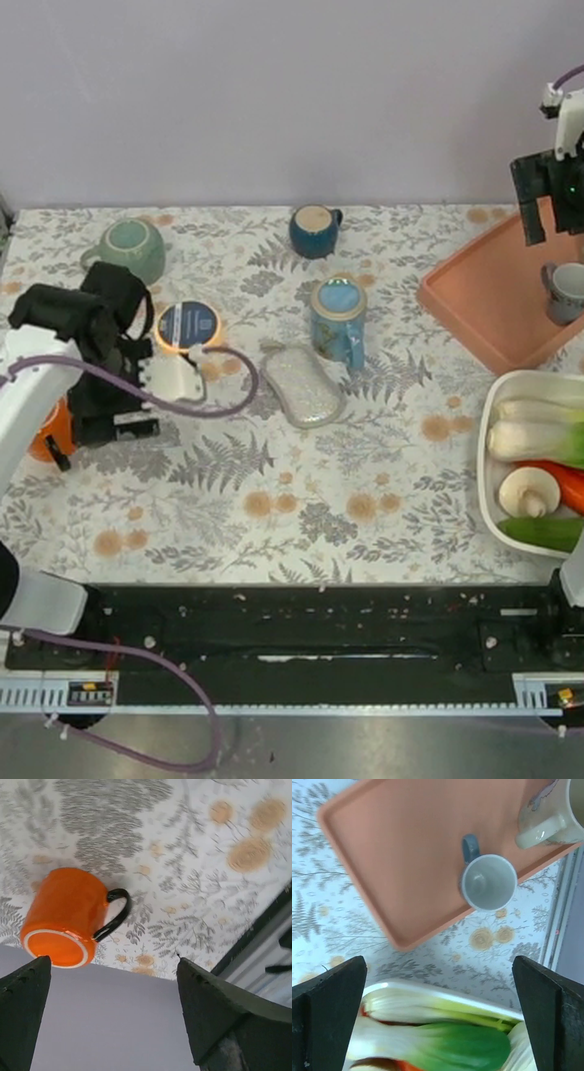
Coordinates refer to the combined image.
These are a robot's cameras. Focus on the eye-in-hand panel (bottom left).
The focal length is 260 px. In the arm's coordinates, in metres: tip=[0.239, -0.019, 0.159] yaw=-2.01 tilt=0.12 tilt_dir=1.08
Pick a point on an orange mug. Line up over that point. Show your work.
Orange mug: pixel (70, 916)
Where the gripper would land: (133, 824)
Gap right in the image: about -0.055 m
Gap up in the image: about -0.064 m
Image right, in the arm's axes = (cos(yaw), sin(yaw)) = (cos(-2.01), sin(-2.01)) = (-0.425, -0.905)
Image up, in the arm's axes = (-sin(yaw), cos(yaw)) = (0.905, -0.425)
Move = gap right * image right + gap up * image up = -0.055 * (-0.425, -0.905) + (-0.064) * (0.905, -0.425) = (-0.035, 0.077) m
Target = tip + move = (0.239, -0.019) + (-0.035, 0.077) = (0.204, 0.058) m
Distance to move = sqrt((-0.035)^2 + 0.077^2) = 0.085 m
Lined up before moving (within 0.02 m)? 0.085 >= 0.02, so no
